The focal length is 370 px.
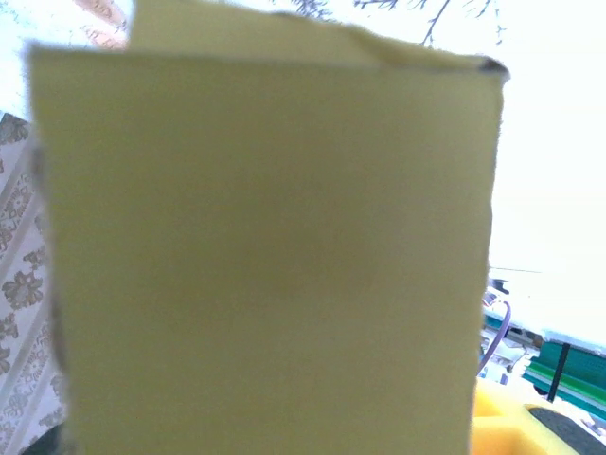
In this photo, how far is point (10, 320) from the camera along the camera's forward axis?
2.208 feet

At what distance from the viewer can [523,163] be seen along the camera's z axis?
143mm

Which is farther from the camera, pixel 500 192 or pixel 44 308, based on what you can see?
pixel 44 308

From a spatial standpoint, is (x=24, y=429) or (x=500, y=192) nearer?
(x=500, y=192)

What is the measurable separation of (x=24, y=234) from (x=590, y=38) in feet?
2.76

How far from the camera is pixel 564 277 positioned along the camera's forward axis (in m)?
0.29

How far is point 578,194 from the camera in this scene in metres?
0.15

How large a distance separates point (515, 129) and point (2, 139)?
0.85 m

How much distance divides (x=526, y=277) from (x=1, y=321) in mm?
840

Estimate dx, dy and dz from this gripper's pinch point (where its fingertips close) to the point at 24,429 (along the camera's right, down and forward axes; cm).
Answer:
(-52.0, 33.8, 58.2)

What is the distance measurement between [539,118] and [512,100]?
0.01 metres

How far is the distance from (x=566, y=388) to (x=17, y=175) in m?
1.54

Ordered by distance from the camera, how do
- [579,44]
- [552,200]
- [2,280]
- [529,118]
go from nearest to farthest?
[579,44] < [529,118] < [552,200] < [2,280]

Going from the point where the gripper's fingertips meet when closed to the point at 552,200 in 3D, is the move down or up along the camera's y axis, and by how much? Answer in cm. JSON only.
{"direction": "up", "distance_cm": 4.8}

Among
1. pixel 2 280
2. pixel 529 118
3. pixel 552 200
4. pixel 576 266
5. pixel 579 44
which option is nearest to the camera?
pixel 579 44

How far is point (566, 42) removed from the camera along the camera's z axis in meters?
0.08

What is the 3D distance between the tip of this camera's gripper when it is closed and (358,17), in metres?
0.09

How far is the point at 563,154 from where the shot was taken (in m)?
0.13

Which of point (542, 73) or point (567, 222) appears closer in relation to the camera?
point (542, 73)

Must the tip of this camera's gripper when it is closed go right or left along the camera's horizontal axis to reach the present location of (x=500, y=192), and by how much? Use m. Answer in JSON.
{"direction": "right", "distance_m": 0.093}

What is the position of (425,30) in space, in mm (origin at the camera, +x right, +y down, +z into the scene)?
(31, -51, 96)

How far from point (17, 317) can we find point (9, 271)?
8.5cm

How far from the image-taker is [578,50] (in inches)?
3.33

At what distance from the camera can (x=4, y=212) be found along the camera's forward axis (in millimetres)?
673

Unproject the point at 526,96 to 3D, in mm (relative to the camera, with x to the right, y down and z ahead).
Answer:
(64, -38, 106)

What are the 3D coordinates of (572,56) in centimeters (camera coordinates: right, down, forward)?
(6.3, -4.0, 8.7)

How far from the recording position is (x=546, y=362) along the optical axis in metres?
1.28
